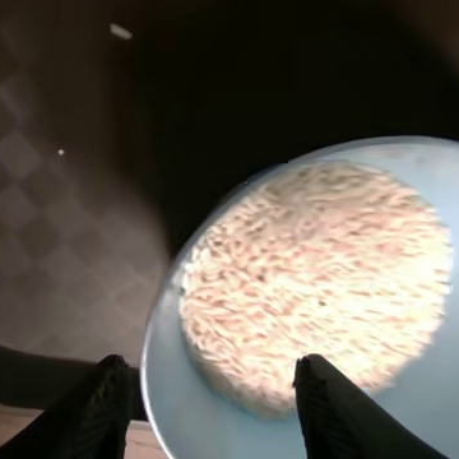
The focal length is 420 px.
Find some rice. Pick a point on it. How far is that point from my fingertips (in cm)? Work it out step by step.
Where the fingertips would meet: at (205, 376), depth ≈ 9.5 cm
Rice: at (318, 267), depth ≈ 13.0 cm
Forward = object depth - fingertip depth = 13.0 - 9.5 = 3.5 cm
Right of the fingertips ≈ 3.5 cm
Down from the fingertips ≈ -2.2 cm
Total distance = √(forward² + right² + down²) = √(3.5² + 3.5² + (-2.2)²) = 5.4 cm
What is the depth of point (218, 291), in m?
0.131
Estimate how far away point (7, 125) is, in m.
0.125
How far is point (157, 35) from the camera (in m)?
0.121
